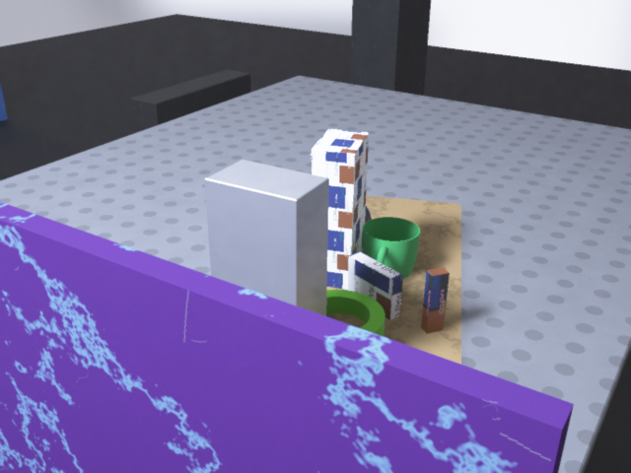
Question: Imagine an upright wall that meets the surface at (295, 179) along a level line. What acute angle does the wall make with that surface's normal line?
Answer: 0 degrees

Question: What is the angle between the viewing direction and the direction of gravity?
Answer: 64 degrees

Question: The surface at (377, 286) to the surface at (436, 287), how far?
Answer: 8 centimeters

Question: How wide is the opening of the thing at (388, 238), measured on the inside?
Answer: 8 centimeters

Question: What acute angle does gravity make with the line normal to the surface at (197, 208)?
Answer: 0 degrees

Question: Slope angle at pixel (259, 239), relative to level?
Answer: 90 degrees

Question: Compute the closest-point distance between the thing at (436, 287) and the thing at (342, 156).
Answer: 12 centimeters

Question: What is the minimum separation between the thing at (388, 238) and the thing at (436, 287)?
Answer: 9 centimeters

